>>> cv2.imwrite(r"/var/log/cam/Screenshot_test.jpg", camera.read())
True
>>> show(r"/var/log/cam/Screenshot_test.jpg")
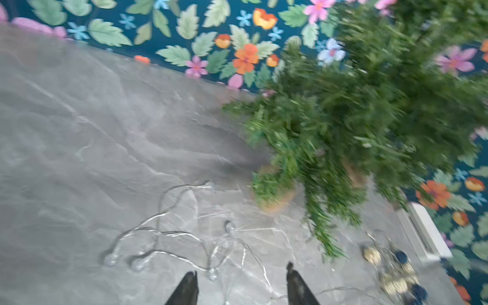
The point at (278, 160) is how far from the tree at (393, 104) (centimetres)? 13.4
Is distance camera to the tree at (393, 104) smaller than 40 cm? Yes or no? yes
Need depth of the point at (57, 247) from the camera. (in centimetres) 24.5
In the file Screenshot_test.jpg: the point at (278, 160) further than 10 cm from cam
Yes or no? yes
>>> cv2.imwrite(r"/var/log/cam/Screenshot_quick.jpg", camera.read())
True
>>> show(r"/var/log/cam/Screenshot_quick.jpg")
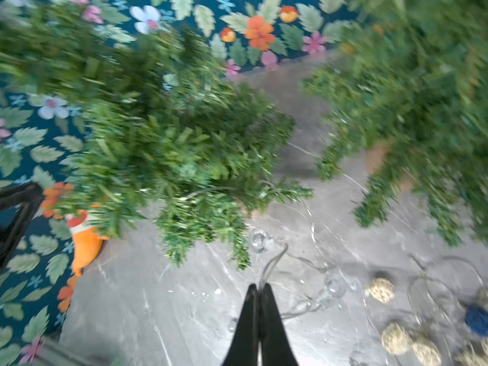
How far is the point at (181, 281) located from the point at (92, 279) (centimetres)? 32.1
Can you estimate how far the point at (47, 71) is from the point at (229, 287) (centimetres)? 40.3
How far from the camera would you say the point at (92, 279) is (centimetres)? 61.4
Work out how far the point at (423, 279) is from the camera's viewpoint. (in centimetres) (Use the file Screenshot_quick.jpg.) 29.6
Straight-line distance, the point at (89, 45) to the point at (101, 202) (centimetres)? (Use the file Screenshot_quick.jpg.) 12.9
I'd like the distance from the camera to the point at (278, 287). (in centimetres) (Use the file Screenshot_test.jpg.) 33.9
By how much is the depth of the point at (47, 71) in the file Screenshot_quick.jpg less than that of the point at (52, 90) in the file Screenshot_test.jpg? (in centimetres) 20.2
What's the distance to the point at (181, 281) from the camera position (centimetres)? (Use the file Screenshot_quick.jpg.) 48.1
